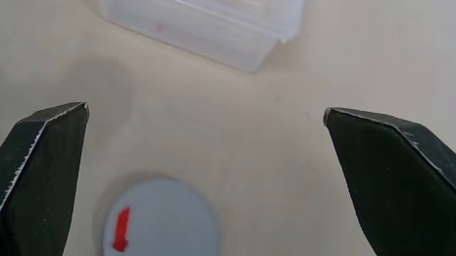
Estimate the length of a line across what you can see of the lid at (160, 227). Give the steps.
True size ≈ 5.2 cm
Opposite edges: (106, 218), (220, 237)
Apparent size = √((220 − 106)² + (237 − 218)²) = 116 px
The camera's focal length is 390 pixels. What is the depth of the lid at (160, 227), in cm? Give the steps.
Distance = focal length × true size / apparent size = 390 × 5.2 / 116 = 17.5 cm
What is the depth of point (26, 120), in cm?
7.7
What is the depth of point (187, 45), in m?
0.23
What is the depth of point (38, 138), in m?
0.07
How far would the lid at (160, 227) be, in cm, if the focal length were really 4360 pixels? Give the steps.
Distance = focal length × true size / apparent size = 4360 × 5.2 / 116 = 195.4 cm
